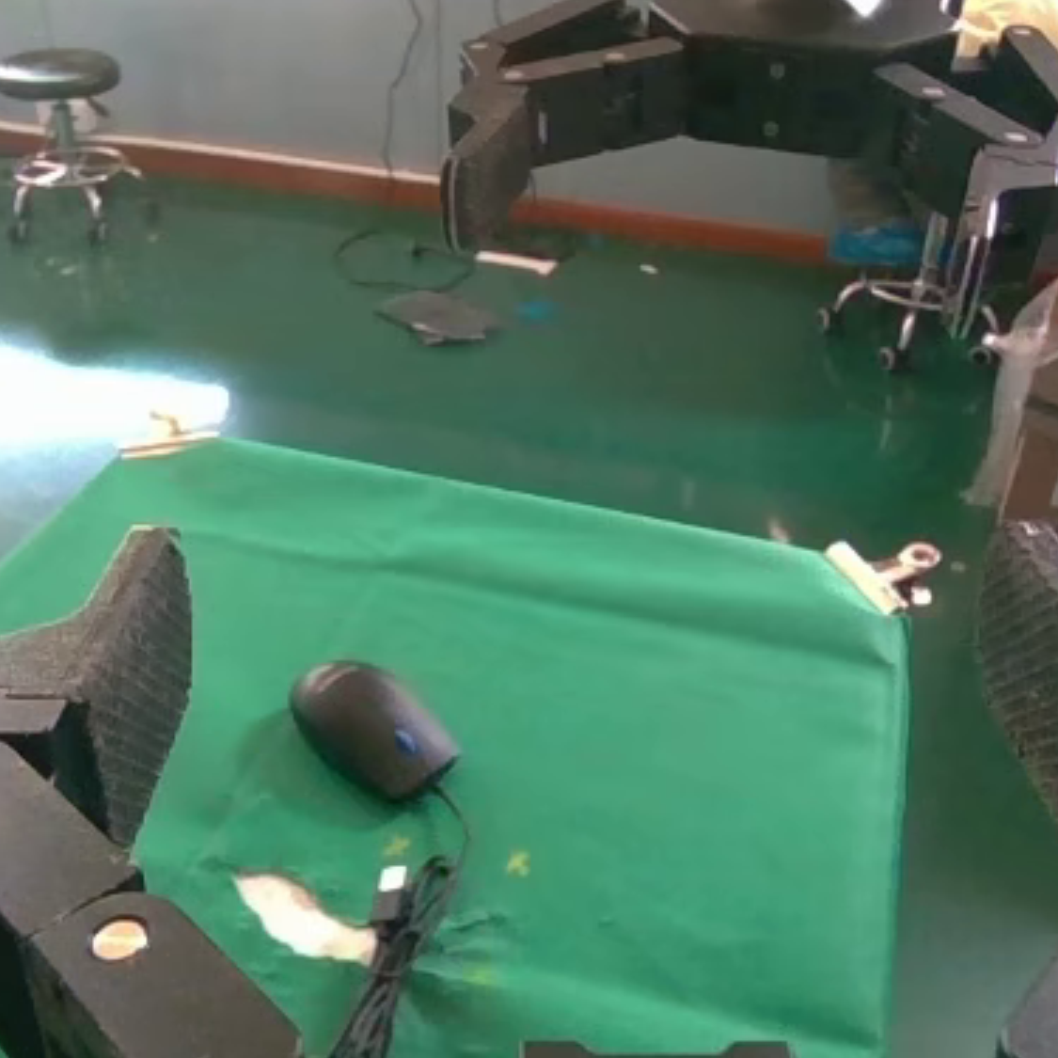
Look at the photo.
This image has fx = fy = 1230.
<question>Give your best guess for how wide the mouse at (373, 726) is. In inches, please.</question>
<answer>2.3</answer>
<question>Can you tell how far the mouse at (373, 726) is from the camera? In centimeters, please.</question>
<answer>65.8</answer>
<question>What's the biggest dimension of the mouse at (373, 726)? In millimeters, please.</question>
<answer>95</answer>
